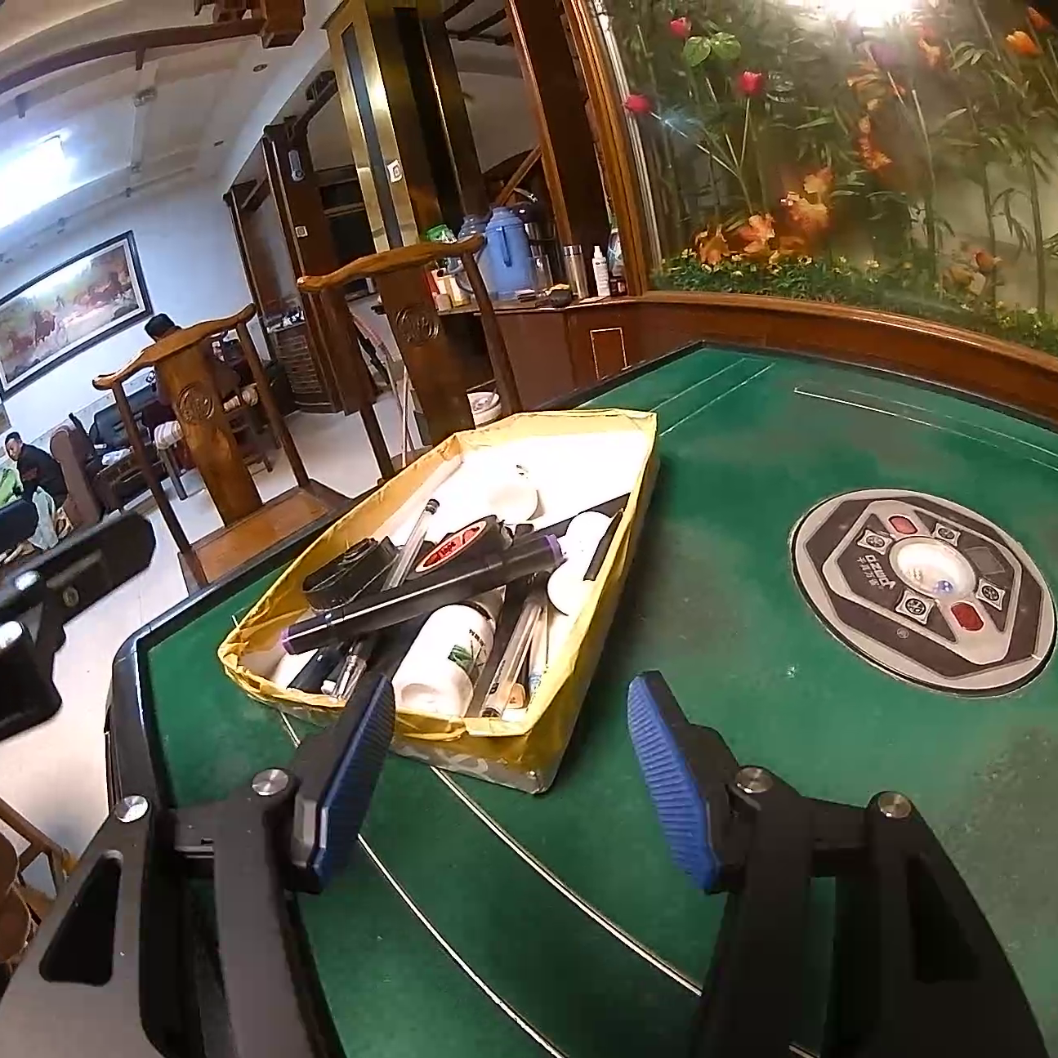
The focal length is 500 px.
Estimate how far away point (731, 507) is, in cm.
32.2
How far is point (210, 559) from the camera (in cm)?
100.7
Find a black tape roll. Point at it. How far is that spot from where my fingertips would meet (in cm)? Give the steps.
Where the fingertips would meet: pixel (517, 687), depth ≈ 12.9 cm
Black tape roll: pixel (358, 569), depth ≈ 26.6 cm
Ahead = object depth − fingertip depth = 26.6 − 12.9 = 13.7 cm
Right of the fingertips ≈ -8.6 cm
Down from the fingertips ≈ -2.5 cm
Straight-line distance = √(ahead² + right² + down²) = √(13.7² + (-8.6)² + (-2.5)²) = 16.4 cm
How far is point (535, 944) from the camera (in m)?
0.13
